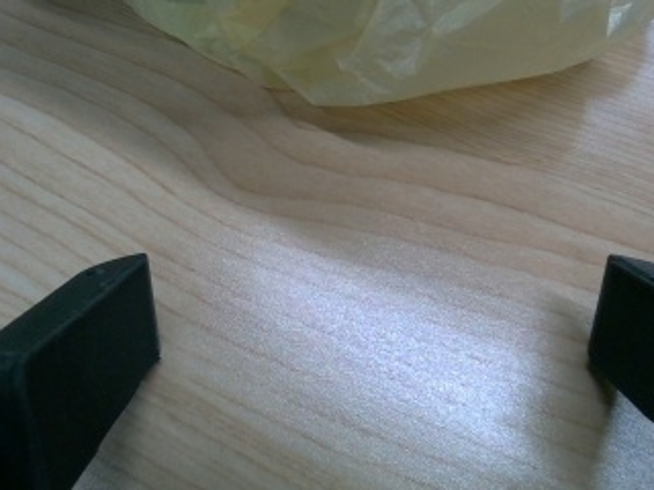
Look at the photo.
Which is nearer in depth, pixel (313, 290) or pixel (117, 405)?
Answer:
pixel (117, 405)
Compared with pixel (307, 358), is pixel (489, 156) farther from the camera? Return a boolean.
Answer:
True
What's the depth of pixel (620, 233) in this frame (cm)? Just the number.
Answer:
11.0
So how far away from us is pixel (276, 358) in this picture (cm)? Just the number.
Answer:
9.7
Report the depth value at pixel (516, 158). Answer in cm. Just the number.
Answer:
12.0
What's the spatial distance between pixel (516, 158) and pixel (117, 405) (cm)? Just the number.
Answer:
11.0
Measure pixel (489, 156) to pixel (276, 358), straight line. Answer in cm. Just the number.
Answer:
7.7
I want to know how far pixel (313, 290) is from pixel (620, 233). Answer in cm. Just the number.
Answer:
7.8
